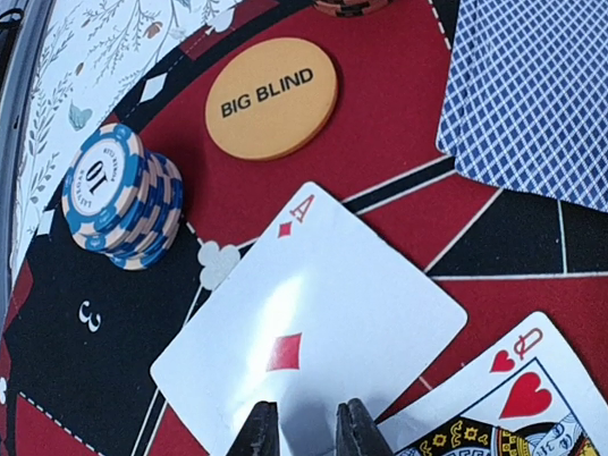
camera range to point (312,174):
0.12 m
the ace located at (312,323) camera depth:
0.10 m
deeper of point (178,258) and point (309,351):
point (178,258)
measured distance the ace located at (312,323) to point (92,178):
0.09 m
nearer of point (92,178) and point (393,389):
point (393,389)
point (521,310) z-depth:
0.09 m
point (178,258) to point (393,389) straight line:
0.08 m
